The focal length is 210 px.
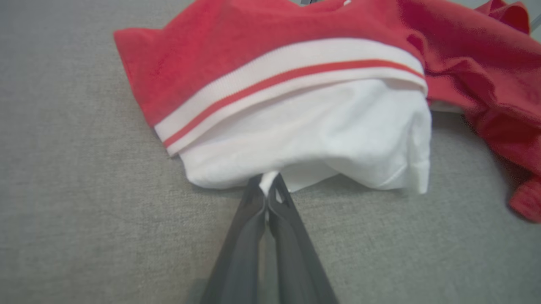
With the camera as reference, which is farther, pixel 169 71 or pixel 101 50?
pixel 101 50

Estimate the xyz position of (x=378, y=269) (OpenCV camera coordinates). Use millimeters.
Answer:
(56, 56, 105)

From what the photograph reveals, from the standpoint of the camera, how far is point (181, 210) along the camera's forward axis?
0.320ft

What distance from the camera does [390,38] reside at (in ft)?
0.30

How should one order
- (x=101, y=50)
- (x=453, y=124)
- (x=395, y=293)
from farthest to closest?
(x=453, y=124) → (x=101, y=50) → (x=395, y=293)

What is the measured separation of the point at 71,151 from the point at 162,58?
6.6 centimetres

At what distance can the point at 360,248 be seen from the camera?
0.354 ft

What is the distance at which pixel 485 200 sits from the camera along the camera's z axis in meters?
0.15

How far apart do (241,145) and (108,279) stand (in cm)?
7.6

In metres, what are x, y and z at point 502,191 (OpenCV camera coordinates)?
(0.184, 0.025, 0.155)

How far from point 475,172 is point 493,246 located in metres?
0.06

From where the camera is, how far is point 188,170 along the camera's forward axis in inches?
4.01

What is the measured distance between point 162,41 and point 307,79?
0.07 metres

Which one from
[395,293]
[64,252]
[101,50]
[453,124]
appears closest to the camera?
[64,252]

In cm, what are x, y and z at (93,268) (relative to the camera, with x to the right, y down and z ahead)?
(-7.1, 4.3, 8.0)

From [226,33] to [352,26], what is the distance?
0.05 metres

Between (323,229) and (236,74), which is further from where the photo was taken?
(323,229)

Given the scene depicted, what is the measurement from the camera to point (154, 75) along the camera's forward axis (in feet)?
0.31

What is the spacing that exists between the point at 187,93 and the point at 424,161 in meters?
0.13

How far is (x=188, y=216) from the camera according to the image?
97 millimetres

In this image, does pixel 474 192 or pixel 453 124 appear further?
pixel 453 124

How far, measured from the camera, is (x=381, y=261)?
10.7 cm

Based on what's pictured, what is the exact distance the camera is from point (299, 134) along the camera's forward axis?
3.46 inches
